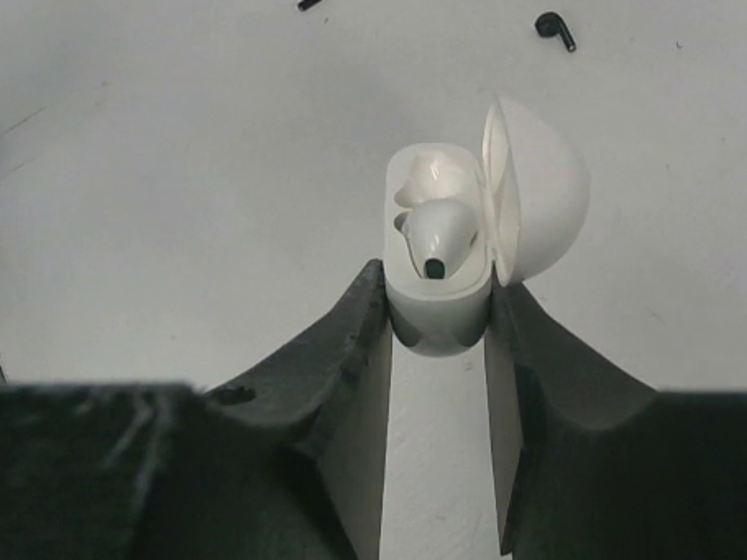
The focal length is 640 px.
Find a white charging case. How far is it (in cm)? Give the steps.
Position in the image: (527, 191)
Edges: (387, 297), (552, 130)
Apparent size = sqrt((552 - 387)^2 + (297 - 130)^2) = 235 px
Actual size: about 4.3 cm
Distance = focal length * actual size / apparent size = 640 * 4.3 / 235 = 11.7 cm
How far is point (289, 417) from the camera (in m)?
0.064
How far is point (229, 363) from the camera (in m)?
0.316
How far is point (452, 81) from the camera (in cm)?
39.8
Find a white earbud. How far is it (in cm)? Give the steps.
Position in the image: (439, 229)
Edges: (410, 249), (476, 225)
Apparent size = sqrt((476 - 410)^2 + (249 - 225)^2) = 70 px
Actual size: about 1.3 cm
Distance = focal length * actual size / apparent size = 640 * 1.3 / 70 = 11.9 cm
